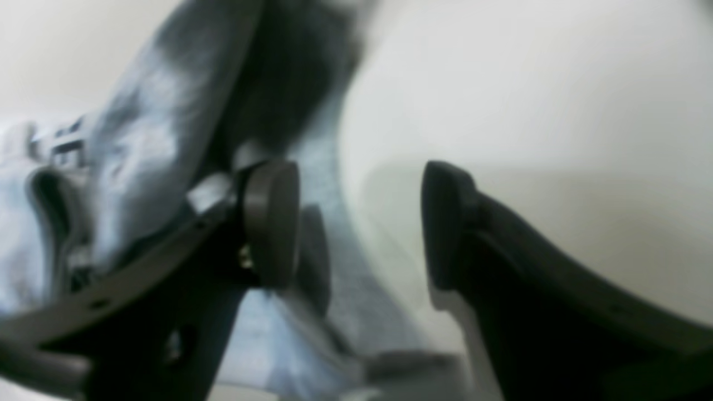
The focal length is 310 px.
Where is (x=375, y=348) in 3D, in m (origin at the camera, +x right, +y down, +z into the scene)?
(0.008, 0.062, 0.129)

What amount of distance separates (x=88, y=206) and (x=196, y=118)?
12.1 cm

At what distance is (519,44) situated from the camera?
11.2 cm

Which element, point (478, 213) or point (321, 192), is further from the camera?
point (321, 192)

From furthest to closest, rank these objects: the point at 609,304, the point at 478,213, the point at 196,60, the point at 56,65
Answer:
1. the point at 56,65
2. the point at 196,60
3. the point at 478,213
4. the point at 609,304

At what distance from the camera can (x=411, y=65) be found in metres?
0.127

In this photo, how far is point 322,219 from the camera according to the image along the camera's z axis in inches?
5.51

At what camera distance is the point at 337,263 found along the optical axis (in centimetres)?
13.7

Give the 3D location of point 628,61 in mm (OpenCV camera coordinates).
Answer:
(90, -46, 100)

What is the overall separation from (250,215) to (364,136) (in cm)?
7.0

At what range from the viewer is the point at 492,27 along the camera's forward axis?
0.116 metres

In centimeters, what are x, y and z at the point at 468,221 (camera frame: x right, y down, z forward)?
(2.9, 0.5, 7.9)

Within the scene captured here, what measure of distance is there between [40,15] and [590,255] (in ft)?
1.331

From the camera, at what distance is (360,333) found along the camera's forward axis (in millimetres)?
131

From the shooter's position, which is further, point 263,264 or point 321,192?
point 321,192

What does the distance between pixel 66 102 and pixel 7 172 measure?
2.76 inches

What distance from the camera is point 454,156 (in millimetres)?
120

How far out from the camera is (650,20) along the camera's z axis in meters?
0.098

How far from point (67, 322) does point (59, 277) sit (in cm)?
18.4

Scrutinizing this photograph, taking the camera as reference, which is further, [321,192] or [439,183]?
[321,192]

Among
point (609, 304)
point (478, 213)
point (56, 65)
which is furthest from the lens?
point (56, 65)

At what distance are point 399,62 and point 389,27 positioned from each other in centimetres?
1.6

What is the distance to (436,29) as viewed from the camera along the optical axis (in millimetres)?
124
